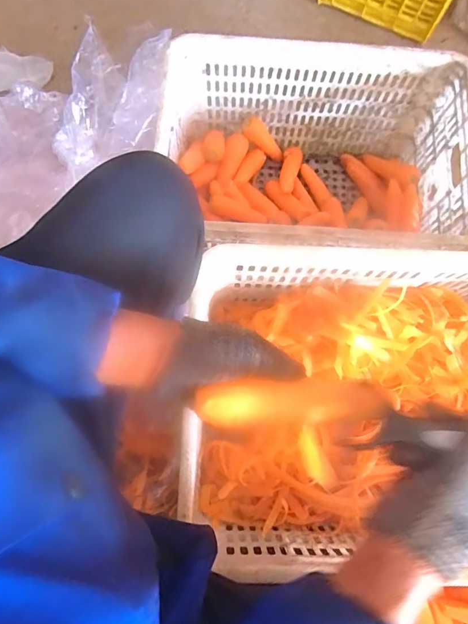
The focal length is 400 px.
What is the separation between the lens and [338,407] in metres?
0.335

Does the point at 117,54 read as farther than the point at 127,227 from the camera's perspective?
Yes

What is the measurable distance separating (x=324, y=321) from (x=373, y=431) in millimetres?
184

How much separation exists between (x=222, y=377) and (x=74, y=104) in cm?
61.6

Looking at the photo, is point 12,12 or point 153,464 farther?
point 12,12

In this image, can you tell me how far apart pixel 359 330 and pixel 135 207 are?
15.05 inches

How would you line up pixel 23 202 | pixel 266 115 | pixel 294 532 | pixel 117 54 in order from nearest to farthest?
pixel 294 532
pixel 23 202
pixel 117 54
pixel 266 115

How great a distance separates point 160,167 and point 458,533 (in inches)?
16.57

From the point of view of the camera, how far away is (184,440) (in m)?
0.491

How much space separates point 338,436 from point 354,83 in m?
0.638

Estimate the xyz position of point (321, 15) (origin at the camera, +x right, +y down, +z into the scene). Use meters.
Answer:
(0.227, -0.771, 1.069)

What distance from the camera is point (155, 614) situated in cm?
25.7

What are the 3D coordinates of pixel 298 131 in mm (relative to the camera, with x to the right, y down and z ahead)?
(141, -390, 881)

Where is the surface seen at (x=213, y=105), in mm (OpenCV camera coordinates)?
(-41, -414, 820)

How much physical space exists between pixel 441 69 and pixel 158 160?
584 mm

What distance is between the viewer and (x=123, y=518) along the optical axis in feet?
0.989

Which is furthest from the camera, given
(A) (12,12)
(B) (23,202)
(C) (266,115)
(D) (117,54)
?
(A) (12,12)

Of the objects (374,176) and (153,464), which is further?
(374,176)

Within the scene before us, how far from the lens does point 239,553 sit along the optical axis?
1.664 ft

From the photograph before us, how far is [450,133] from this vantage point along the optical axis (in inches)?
28.92

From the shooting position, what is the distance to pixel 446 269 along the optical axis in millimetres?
585

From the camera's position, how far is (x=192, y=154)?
857 millimetres

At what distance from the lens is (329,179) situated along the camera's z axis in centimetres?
94.0
